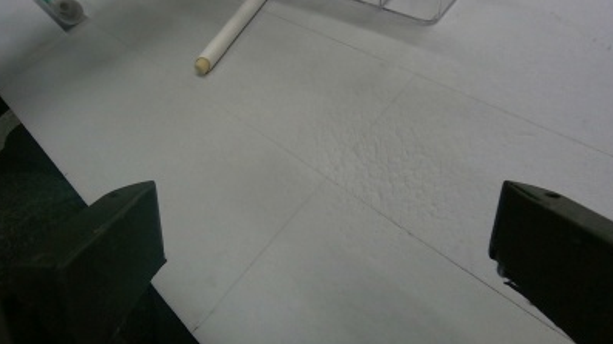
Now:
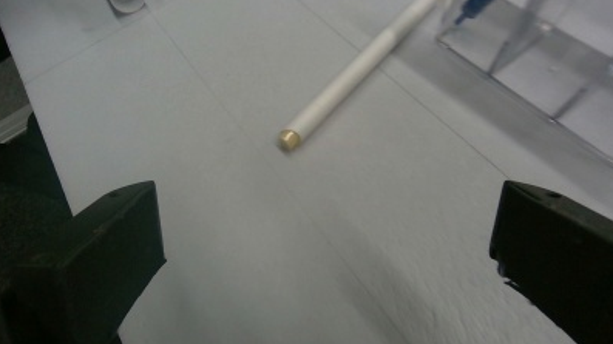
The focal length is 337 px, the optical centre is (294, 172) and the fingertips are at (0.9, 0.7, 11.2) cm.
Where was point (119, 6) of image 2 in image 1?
[65, 21]
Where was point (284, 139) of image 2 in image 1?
[198, 65]
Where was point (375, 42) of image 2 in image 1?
out of view
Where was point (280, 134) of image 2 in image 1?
[195, 62]
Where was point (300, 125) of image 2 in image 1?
[209, 53]
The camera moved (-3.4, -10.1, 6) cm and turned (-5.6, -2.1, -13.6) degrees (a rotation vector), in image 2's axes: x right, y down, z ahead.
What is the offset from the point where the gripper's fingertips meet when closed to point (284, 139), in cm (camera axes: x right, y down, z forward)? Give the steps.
In image 1: (198, 65)
Lens distortion: small
With the camera's turn undone = (198, 65) rotated by (5.6, 2.1, 13.6) degrees = (240, 10)
Shift in y = 10 - 139 = -129 px
Pixels from centre = 10 - 172 = -162 px
Depth = (focal length * move down - pixels from centre * move ahead) / shift = (337 * (-10.1) - (-162) * 6) / (-129) = (-3403.7 - (-972)) / (-129) = -2431.7 / (-129) = 18.9 cm
Right of the camera = (x - centre x) * depth / focal length = (284 - 294) * 18.9 / 337 = -0.6 cm
Down from the camera = (y - centre y) * depth / focal length = (139 - 172) * 18.9 / 337 = -1.9 cm
Offset = (right, down, depth) - fingertips = (-0.6, -1.9, 18.9) - (0.9, 0.7, 11.2) = (-1.5, -2.6, 7.7) cm
If I closed now, would that point be between the fingertips? no
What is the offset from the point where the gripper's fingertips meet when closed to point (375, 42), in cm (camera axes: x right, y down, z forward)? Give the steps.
In image 1: out of view, so can't triangulate
Depth ≈ 20.5 cm
Right of the camera = (x - centre x) * depth / focal length = (375 - 294) * 20.5 / 337 = 4.9 cm
Down from the camera = (y - centre y) * depth / focal length = (42 - 172) * 20.5 / 337 = -7.9 cm
Offset = (right, down, depth) - fingertips = (4.9, -7.9, 20.5) - (0.9, 0.7, 11.2) = (4.0, -8.6, 9.3) cm
If I closed now, would that point be between the fingertips? no
